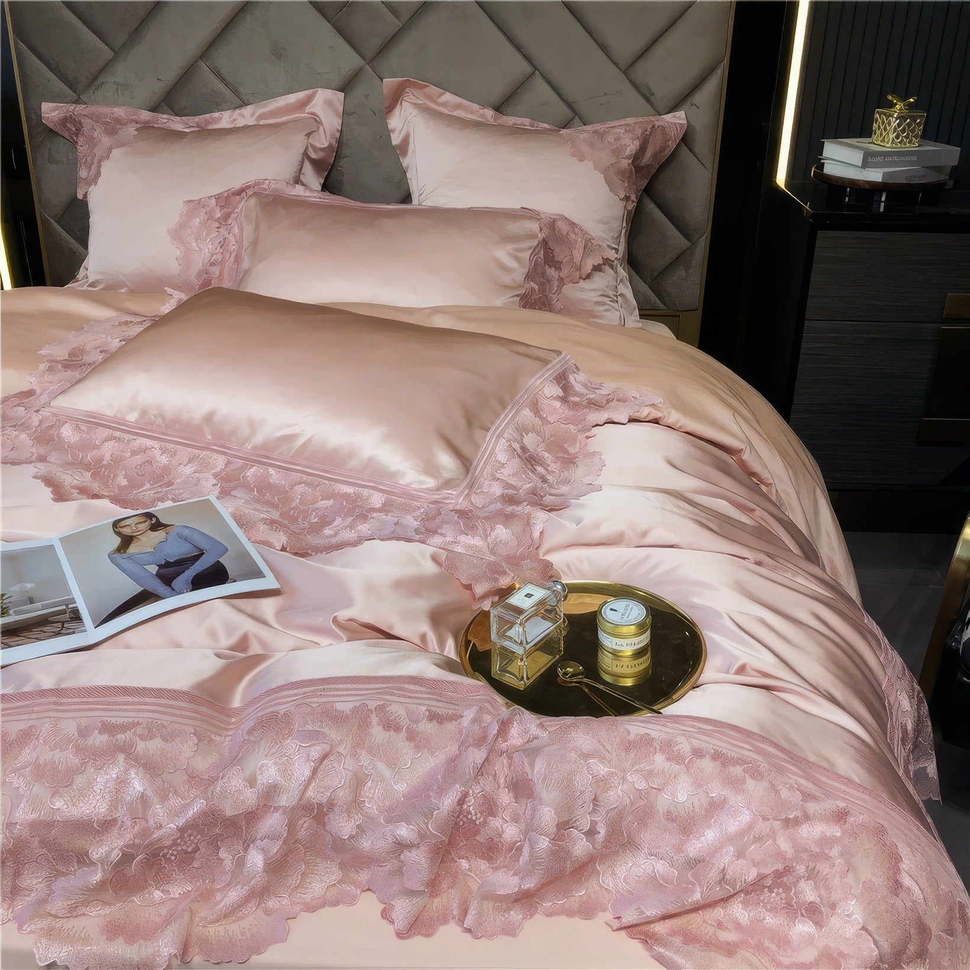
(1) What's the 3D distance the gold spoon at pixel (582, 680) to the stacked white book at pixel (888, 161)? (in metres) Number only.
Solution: 1.72
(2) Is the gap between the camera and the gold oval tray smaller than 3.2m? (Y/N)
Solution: Y.
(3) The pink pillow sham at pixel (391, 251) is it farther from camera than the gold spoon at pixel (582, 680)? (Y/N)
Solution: Y.
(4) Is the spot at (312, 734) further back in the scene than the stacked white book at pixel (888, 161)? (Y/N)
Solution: N.
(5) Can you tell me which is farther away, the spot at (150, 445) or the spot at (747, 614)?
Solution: spot at (150, 445)
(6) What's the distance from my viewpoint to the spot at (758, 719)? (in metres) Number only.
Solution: 1.70
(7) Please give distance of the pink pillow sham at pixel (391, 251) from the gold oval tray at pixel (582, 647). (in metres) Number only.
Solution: 1.07
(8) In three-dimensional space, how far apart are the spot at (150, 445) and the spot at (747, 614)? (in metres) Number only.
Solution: 0.95
